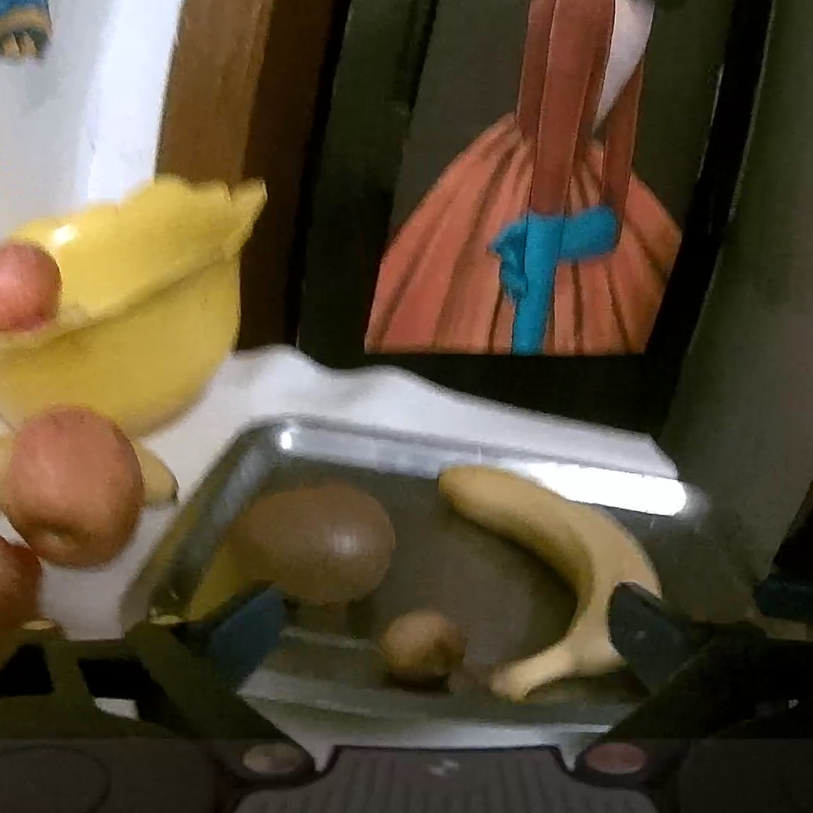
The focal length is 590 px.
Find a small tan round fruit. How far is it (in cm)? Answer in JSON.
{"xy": [424, 645], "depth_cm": 19.9}
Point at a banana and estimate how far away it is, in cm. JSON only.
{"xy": [578, 538], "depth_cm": 26.0}
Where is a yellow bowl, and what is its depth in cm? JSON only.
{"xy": [139, 335], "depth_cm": 24.3}
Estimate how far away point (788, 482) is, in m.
1.01
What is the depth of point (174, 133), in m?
0.38
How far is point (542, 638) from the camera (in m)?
0.24
